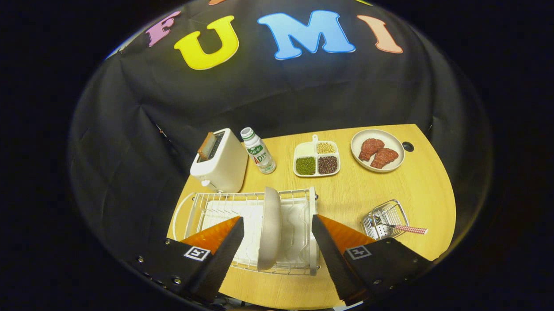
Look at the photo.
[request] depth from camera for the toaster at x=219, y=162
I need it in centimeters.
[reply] 40.2
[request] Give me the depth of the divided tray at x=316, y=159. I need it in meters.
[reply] 0.481
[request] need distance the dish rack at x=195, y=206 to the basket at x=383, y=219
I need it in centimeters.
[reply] 56.5
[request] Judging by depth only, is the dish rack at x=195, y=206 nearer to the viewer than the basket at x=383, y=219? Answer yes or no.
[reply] no
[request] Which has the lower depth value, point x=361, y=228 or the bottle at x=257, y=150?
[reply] point x=361, y=228
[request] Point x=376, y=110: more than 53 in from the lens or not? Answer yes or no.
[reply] no
